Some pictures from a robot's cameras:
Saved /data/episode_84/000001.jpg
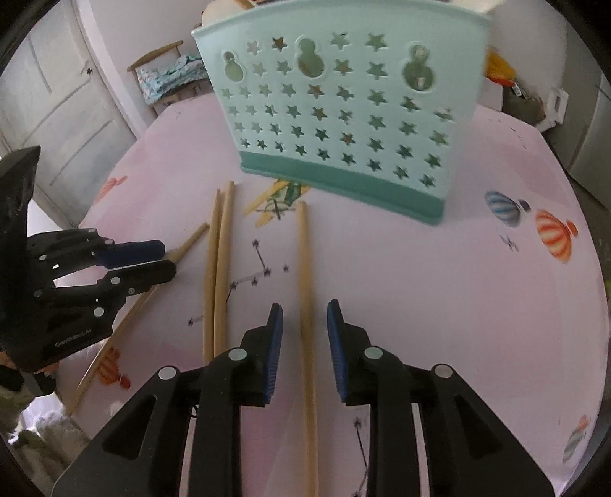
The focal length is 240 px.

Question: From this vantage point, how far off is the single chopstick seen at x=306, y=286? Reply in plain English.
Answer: The estimated depth of the single chopstick seen at x=306, y=286 from the camera is 0.140 m.

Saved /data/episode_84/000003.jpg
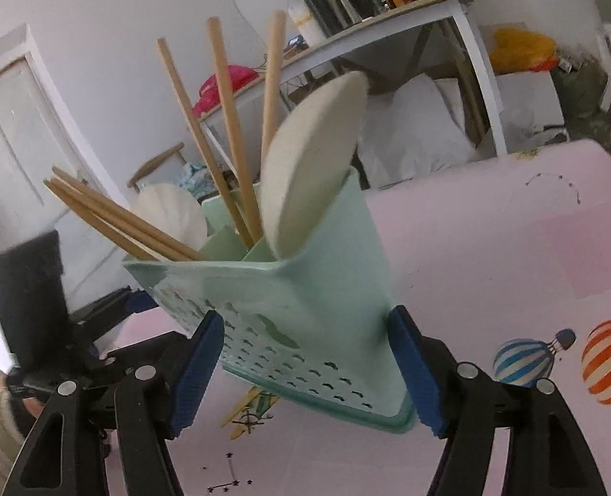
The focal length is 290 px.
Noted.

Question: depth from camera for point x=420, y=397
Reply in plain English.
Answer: Measured from the camera, point x=420, y=397 is 0.079 m away.

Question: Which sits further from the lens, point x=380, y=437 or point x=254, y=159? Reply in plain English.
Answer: As for point x=254, y=159 and point x=380, y=437, the farther away is point x=254, y=159.

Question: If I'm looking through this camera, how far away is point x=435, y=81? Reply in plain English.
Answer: The depth of point x=435, y=81 is 1.052 m.

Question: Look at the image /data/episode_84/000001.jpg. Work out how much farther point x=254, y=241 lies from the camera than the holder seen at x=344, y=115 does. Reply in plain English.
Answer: Behind the holder seen at x=344, y=115, at a greater camera distance, sits point x=254, y=241, by 0.046 m.

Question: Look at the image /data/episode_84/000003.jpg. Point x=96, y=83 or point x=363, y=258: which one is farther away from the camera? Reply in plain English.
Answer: Given point x=96, y=83 and point x=363, y=258, the farther one from the lens is point x=96, y=83.

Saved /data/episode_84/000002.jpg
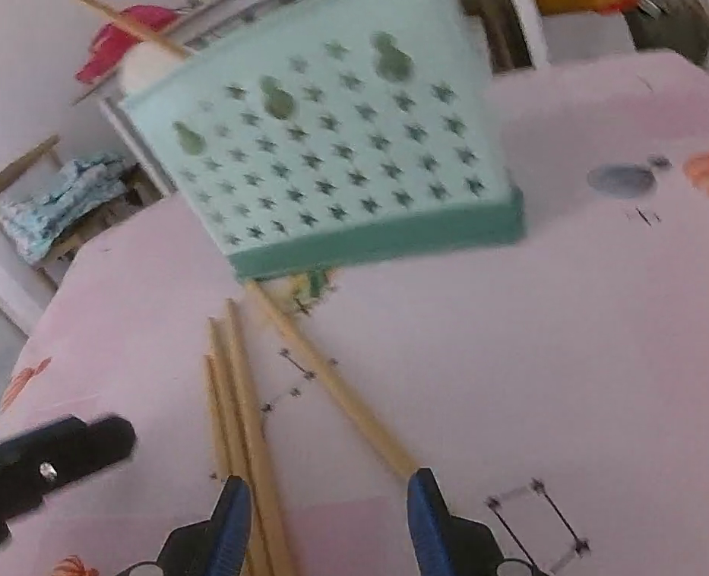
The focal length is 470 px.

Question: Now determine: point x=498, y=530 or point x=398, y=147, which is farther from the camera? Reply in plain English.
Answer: Of point x=498, y=530 and point x=398, y=147, the one sitting further away is point x=398, y=147.

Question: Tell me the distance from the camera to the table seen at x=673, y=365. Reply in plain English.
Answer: The camera is separated from the table seen at x=673, y=365 by 0.140 m.

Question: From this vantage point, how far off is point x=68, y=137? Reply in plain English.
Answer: Looking through the camera, point x=68, y=137 is about 1.527 m away.

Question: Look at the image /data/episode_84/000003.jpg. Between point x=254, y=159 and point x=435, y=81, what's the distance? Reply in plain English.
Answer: The estimated distance from point x=435, y=81 to point x=254, y=159 is 1.336 m.

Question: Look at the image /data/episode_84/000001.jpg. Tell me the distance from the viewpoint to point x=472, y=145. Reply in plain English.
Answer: Point x=472, y=145 lies at roughly 0.195 m from the camera.

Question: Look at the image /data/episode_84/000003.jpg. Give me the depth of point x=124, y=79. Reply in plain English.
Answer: The depth of point x=124, y=79 is 1.288 m.

